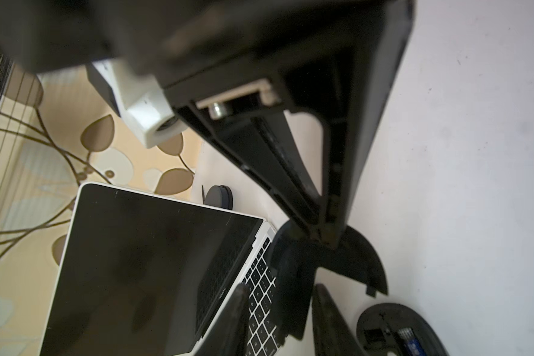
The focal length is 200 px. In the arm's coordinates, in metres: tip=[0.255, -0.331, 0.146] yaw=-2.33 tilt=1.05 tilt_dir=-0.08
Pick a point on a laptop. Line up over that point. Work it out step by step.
Laptop: at (158, 258)
Going straight down, the gripper lands at: (284, 290)
Error right in the image: about -0.226 m
Error up in the image: about -0.003 m
Image right, in the arm's axes = (cos(yaw), sin(yaw)) = (cos(-2.33), sin(-2.33)) = (-0.688, -0.725)
Image up, in the arm's axes = (-sin(yaw), cos(yaw)) = (0.725, -0.688)
Move = error right * image right + error up * image up = -0.226 * (-0.688, -0.725) + (-0.003) * (0.725, -0.688) = (0.153, 0.166) m
New position = tip + move = (0.255, -0.331) + (0.153, 0.166) = (0.408, -0.165) m
Distance to move = sqrt(0.153^2 + 0.166^2) = 0.226 m
Already lined up (within 0.02 m)? 0.226 >= 0.02, so no
